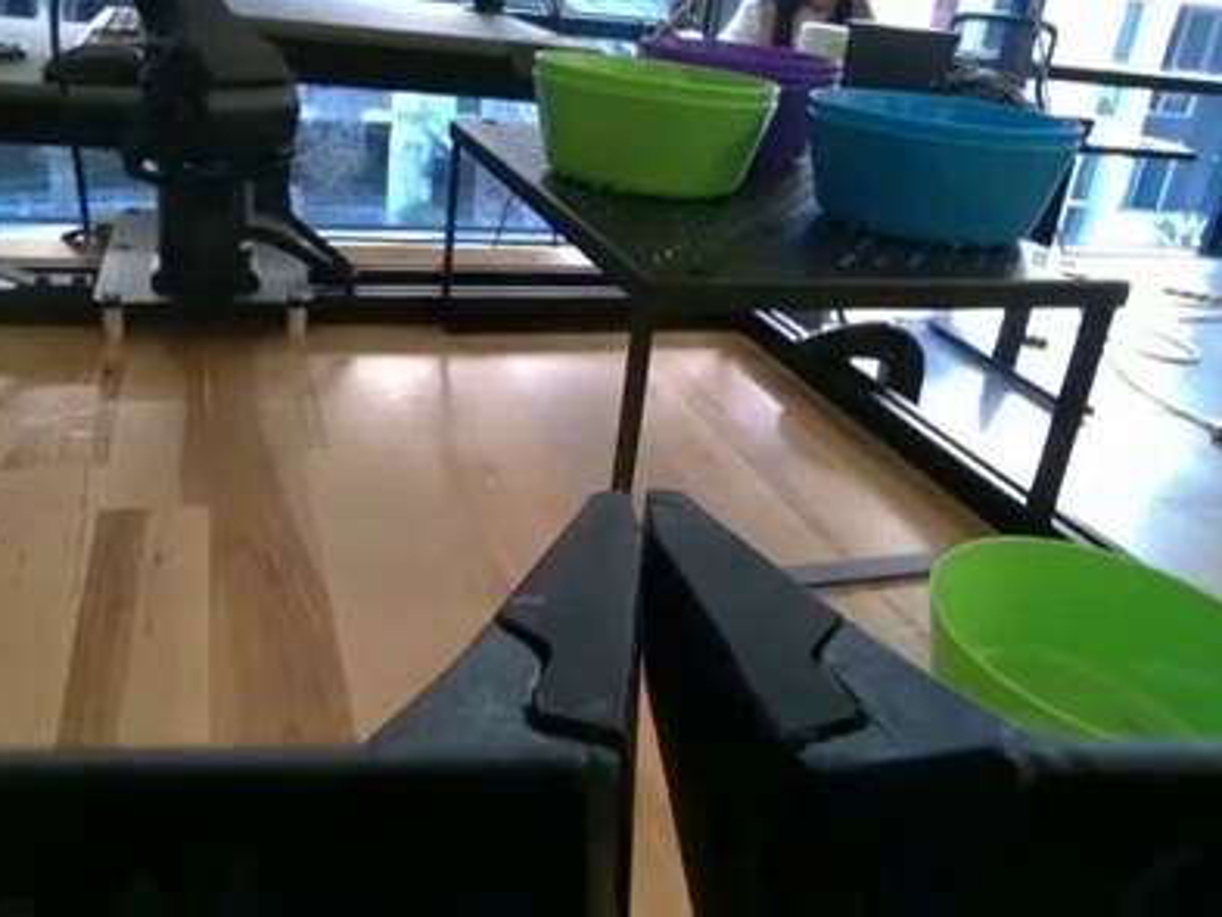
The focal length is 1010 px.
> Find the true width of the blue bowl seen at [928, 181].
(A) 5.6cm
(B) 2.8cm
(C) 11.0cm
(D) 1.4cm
A
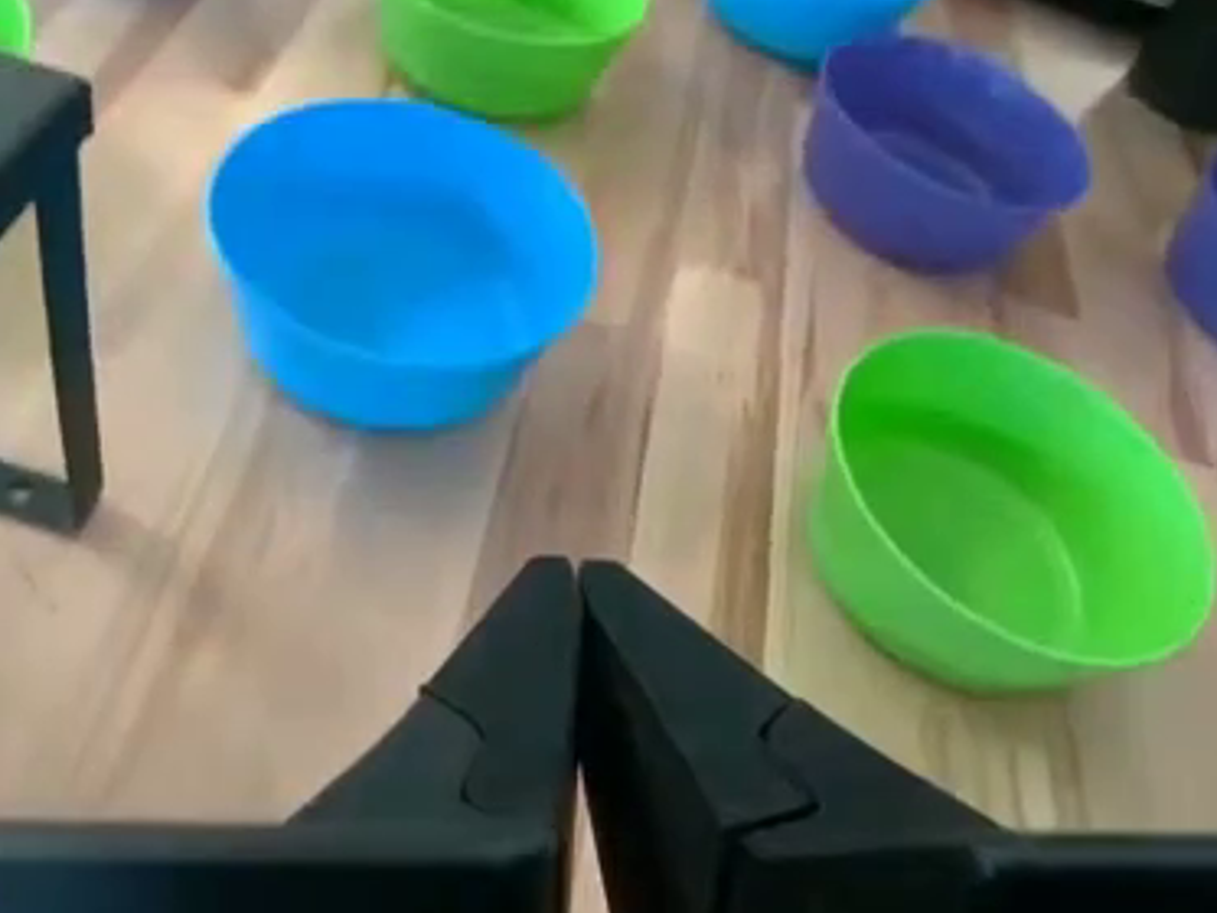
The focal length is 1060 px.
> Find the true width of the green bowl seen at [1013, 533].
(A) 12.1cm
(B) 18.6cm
A
